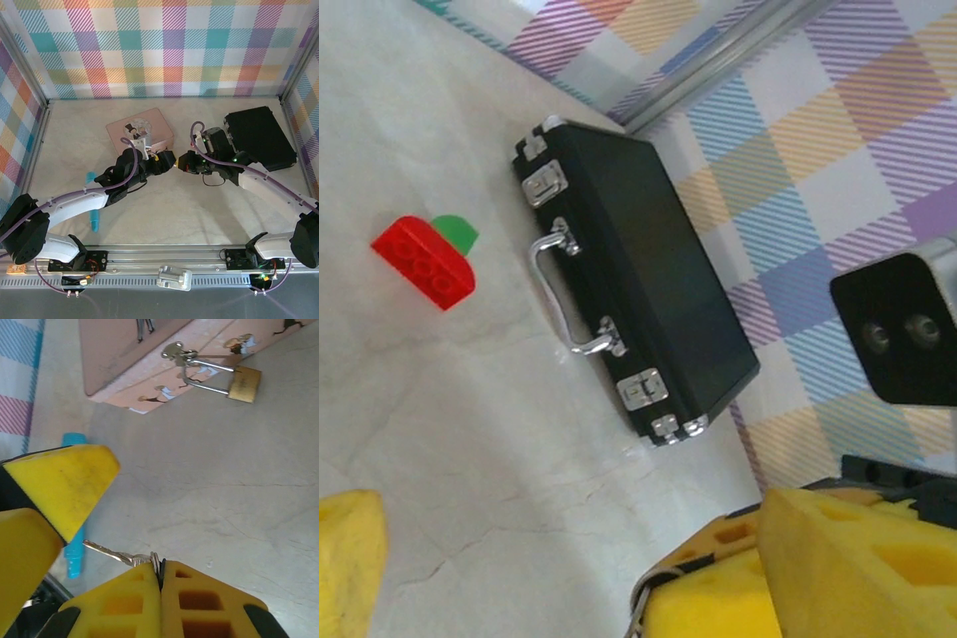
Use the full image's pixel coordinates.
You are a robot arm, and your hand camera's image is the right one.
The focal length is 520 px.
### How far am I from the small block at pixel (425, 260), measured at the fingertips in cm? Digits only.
26

